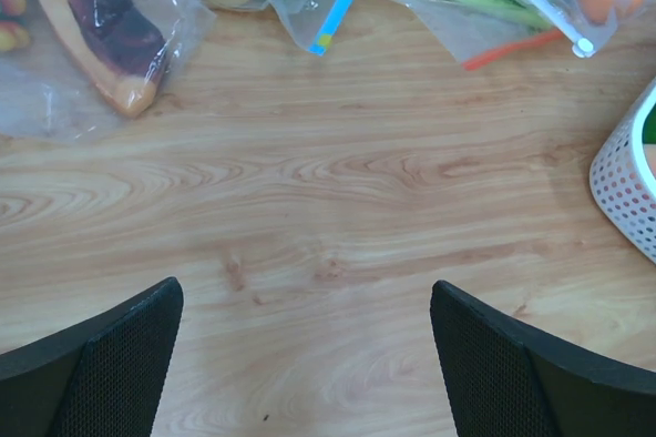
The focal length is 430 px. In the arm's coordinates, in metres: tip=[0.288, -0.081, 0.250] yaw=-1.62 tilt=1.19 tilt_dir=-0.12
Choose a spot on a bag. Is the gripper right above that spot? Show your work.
Bag: pixel (63, 50)
Going straight down, the gripper lands at: (259, 344)
Error right in the picture ≈ -0.192 m
Error up in the picture ≈ 0.255 m
Picture right, in the arm's axes = (cos(yaw), sin(yaw)) = (cos(-1.62), sin(-1.62)) = (-0.049, -0.999)
Picture up, in the arm's axes = (-sin(yaw), cos(yaw)) = (0.999, -0.049)
Move = error right · picture right + error up · picture up = -0.192 · (-0.049, -0.999) + 0.255 · (0.999, -0.049) = (0.264, 0.179) m
Target = tip + move = (0.288, -0.081) + (0.264, 0.179) = (0.552, 0.098) m
Distance to move = √(0.264² + 0.179²) = 0.319 m
Lined up (within 0.02 m)? 0.319 ≥ 0.02, so no
